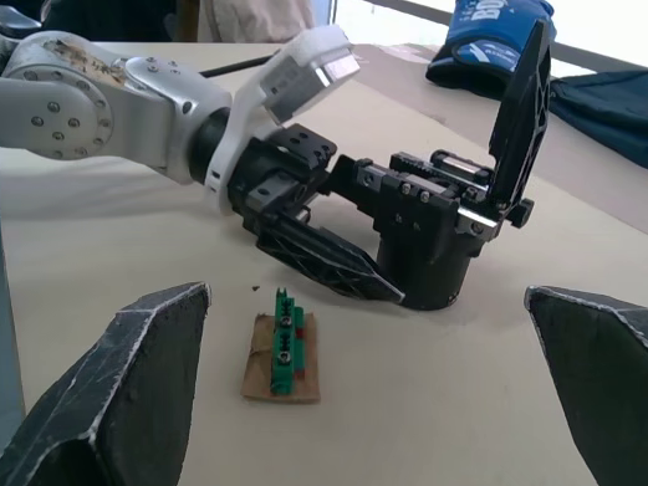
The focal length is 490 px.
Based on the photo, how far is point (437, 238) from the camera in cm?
22.4

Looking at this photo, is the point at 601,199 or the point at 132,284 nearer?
the point at 132,284

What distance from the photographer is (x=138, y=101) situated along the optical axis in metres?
0.259

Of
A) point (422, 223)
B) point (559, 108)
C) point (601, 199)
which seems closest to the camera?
point (422, 223)

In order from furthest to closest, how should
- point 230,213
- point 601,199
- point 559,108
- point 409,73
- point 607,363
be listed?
point 409,73
point 559,108
point 601,199
point 230,213
point 607,363

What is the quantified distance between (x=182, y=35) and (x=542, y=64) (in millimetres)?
885

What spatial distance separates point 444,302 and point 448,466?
9.3 cm

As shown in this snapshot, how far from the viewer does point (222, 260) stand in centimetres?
26.9

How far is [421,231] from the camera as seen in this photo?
0.228 metres

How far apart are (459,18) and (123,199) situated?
62.2 centimetres

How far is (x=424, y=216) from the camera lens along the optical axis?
223mm

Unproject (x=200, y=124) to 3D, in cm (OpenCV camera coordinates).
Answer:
(-6.8, -6.5, 27.0)

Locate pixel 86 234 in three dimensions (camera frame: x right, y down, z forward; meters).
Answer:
(-0.134, -0.005, 0.276)

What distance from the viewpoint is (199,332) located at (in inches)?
3.85

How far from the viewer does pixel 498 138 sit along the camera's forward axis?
0.219 meters

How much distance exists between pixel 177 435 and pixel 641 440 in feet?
0.239

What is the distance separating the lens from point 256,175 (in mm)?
255

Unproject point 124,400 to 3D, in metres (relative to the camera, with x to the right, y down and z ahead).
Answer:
(-0.026, 0.021, 0.064)

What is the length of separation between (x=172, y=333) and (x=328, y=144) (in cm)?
20.2

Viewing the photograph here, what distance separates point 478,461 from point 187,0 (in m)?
0.960

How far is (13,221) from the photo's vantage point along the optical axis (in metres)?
0.279

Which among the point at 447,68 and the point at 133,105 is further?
the point at 447,68
